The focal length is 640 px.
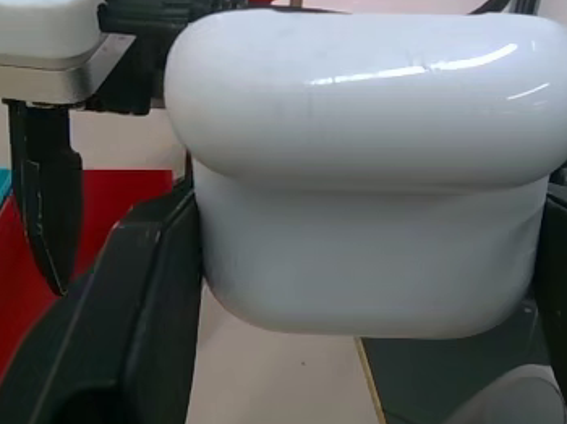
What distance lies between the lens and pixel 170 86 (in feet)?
0.262

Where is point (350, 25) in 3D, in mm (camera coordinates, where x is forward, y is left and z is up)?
(77, -8, 23)

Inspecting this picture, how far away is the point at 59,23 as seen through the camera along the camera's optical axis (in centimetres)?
13.5

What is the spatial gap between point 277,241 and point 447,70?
0.033 metres

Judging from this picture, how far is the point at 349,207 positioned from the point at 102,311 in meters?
0.034

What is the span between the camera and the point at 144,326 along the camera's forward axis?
0.066 meters

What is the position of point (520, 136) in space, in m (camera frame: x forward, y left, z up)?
(0.071, -0.027, 0.009)

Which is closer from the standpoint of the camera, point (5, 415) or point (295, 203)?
point (5, 415)

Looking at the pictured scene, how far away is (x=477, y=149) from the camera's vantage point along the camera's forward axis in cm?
7.2

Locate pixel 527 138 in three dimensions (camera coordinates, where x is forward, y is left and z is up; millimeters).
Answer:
(71, -28, 8)

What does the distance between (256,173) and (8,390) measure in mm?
36

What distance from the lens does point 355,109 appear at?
72 mm

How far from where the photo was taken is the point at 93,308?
0.068 meters

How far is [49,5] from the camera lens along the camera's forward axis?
0.437 feet

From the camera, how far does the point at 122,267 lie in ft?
0.245

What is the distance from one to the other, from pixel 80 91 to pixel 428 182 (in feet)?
0.342

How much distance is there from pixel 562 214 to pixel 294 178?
0.121 feet

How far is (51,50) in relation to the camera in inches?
5.48

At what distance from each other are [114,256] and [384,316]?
0.129 feet
